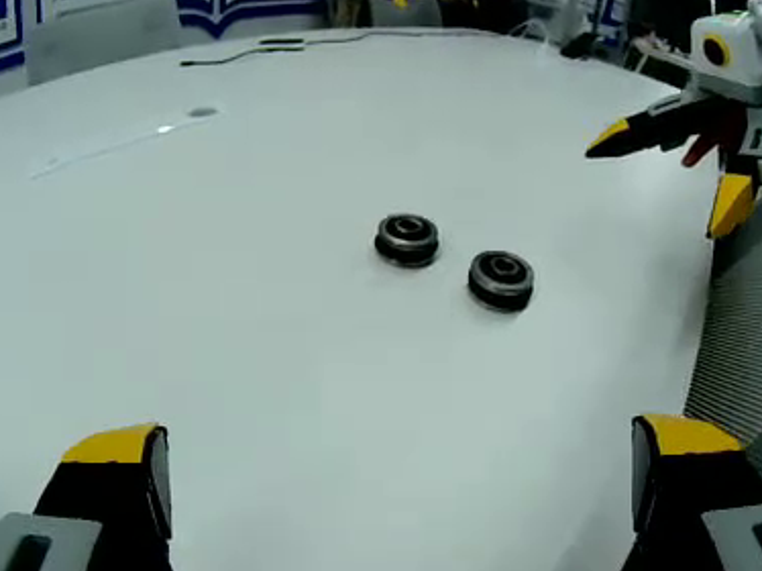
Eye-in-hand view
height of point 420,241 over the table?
1.8cm

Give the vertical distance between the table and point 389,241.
1.7cm

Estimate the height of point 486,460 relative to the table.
0.0cm

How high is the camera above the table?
18.0cm

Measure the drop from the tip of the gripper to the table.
6.9cm

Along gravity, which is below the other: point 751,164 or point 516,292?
point 516,292

